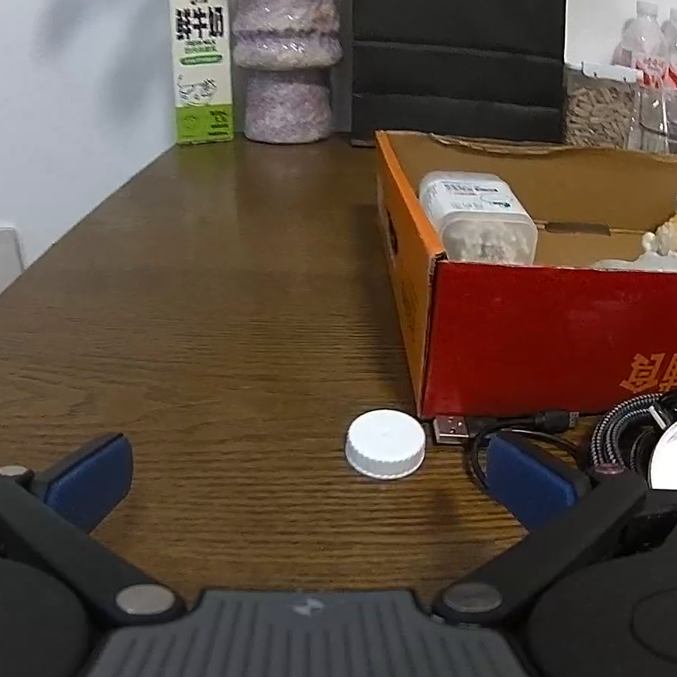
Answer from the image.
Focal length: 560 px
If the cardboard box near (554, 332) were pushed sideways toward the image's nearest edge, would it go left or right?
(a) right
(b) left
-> a
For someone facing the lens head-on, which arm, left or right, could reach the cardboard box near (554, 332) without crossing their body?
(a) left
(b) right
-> a
